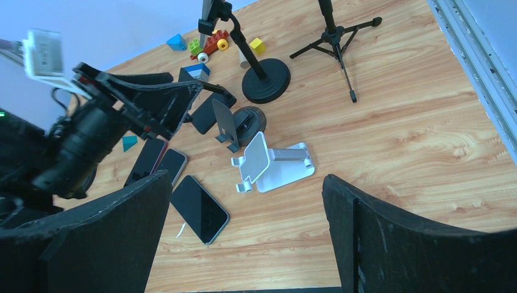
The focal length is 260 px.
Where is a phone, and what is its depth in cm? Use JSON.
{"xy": [205, 216], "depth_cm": 50.3}
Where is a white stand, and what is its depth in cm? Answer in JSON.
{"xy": [266, 162], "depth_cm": 39.2}
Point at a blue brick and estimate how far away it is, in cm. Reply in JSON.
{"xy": [177, 43], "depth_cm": 75.1}
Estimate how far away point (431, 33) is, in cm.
46.9
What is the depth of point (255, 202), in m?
0.479
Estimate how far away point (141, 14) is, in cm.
75.4
